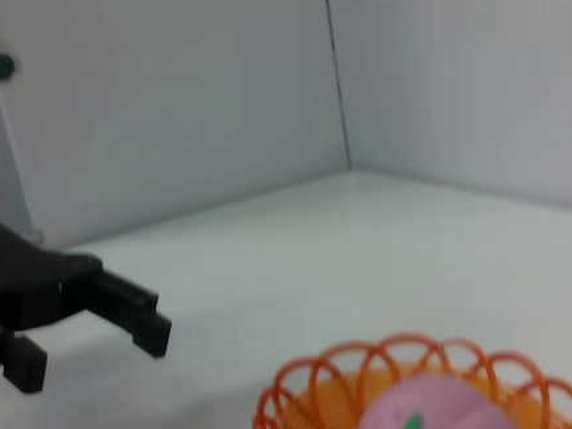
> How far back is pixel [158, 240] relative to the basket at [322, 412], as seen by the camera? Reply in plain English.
Around 45 cm deeper.
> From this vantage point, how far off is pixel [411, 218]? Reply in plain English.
Its depth is about 76 cm.
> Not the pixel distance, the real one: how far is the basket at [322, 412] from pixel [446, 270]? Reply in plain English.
~25 cm
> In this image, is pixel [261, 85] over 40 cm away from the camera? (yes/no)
yes
